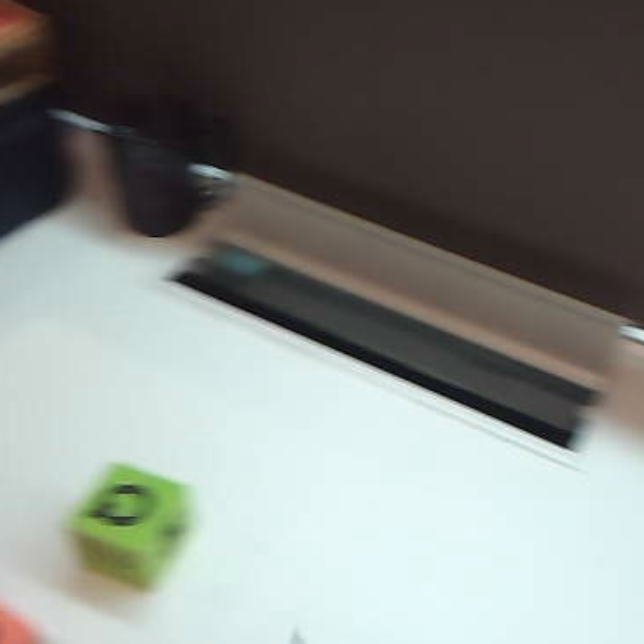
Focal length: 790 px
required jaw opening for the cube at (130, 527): 0.062 m
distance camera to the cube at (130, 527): 0.465 m
